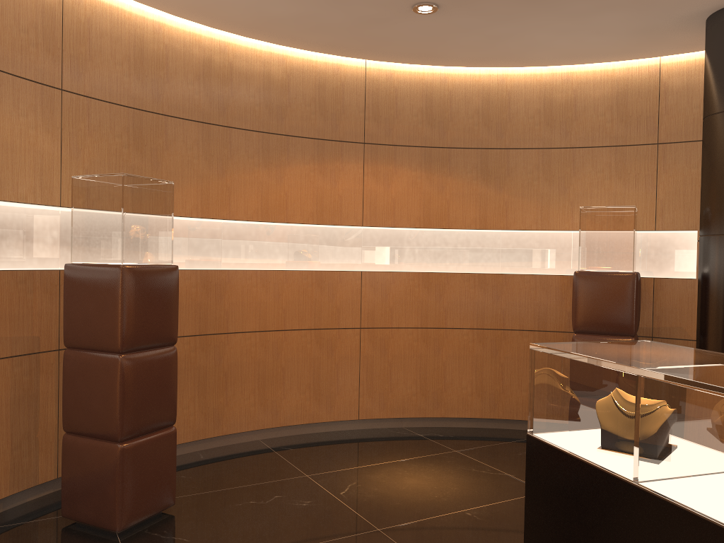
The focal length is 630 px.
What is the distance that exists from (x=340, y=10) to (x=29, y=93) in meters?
2.11

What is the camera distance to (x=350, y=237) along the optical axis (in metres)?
5.62

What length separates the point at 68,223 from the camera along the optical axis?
13.3ft

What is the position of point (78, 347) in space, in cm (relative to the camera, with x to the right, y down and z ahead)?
(-161, 43, 355)

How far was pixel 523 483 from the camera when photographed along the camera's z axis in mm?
4423

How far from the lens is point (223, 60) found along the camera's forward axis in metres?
5.00

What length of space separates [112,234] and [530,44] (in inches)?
139

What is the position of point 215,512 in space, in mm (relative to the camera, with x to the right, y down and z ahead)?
(-889, 1463, 3800)

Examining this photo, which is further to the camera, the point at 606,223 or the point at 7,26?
the point at 606,223

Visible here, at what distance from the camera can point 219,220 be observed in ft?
16.5

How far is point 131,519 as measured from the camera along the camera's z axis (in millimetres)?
3491

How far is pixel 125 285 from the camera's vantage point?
3411mm

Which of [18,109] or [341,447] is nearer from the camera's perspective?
[18,109]

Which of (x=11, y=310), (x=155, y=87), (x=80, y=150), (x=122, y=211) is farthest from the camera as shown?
(x=155, y=87)

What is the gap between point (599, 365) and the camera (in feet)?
7.16

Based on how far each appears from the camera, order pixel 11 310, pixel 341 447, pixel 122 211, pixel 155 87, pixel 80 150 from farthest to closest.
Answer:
pixel 341 447, pixel 155 87, pixel 80 150, pixel 11 310, pixel 122 211

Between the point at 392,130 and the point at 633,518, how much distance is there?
426cm

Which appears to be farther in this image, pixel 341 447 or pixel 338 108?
pixel 338 108

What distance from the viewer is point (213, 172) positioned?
497 cm

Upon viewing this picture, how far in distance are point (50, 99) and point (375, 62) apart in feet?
9.21

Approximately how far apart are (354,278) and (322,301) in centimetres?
36

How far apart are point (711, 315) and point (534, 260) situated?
1.70 metres

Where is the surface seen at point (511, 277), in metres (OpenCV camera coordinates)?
(1.38, 0.06, 5.77)
